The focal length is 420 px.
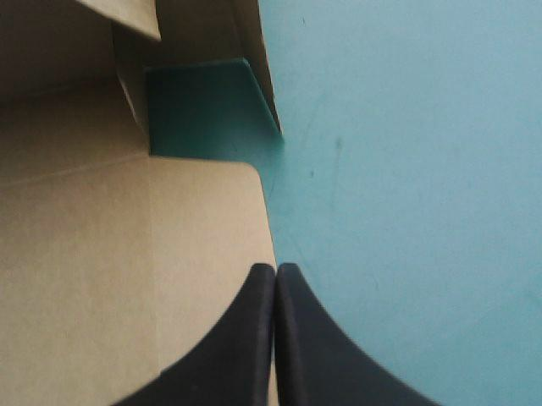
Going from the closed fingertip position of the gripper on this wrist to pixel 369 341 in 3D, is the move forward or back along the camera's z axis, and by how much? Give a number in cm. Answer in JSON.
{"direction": "forward", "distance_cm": 18.5}

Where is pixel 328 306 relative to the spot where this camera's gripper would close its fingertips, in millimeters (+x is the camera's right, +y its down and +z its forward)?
(43, 62, 196)

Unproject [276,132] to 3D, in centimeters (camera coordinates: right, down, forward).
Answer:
(0.6, -4.7, 38.1)

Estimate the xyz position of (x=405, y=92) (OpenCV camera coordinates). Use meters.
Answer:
(0.124, -0.083, 0.385)

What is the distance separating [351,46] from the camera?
0.410 metres

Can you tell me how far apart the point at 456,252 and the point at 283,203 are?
0.140 m

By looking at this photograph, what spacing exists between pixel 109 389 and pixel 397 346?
0.210 metres

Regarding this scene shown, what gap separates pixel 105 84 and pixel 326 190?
24.0cm

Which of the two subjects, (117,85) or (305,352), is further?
(117,85)

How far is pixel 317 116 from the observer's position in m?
0.384

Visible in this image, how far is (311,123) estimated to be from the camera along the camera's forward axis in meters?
0.382

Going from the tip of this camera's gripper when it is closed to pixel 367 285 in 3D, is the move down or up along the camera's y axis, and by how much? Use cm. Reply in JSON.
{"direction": "down", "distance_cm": 4.6}

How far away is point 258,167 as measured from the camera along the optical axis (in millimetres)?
369

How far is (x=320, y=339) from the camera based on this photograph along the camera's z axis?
0.080m

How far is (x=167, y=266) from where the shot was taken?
338 millimetres

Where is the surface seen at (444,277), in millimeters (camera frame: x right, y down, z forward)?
(132, 72, 319)

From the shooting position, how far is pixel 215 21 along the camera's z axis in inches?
14.30

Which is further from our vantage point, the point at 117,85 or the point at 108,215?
the point at 117,85

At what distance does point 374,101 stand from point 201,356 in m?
0.345

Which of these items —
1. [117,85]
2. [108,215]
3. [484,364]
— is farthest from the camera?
[117,85]

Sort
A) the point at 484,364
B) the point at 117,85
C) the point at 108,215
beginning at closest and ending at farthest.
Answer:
the point at 484,364, the point at 108,215, the point at 117,85

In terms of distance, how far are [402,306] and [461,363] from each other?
0.053m

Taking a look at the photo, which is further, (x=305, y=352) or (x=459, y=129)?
(x=459, y=129)

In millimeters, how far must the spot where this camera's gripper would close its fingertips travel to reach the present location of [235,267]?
216

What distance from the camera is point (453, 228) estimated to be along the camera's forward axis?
333 mm

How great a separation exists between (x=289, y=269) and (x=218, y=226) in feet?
0.784

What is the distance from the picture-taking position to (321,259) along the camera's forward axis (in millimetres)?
333
